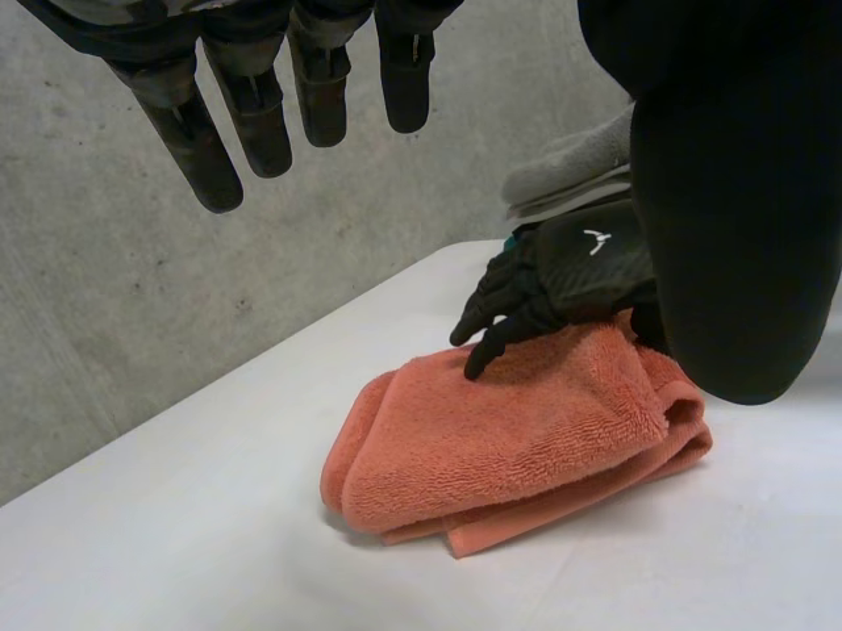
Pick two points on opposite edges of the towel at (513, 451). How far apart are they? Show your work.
True size ≈ 10.3 cm
Edge pixels: (482, 374), (543, 525)
Apparent size = √((543 − 482)² + (525 − 374)²) = 163 px
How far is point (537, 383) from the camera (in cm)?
31.7
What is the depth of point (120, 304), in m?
0.604
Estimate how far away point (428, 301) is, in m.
0.719
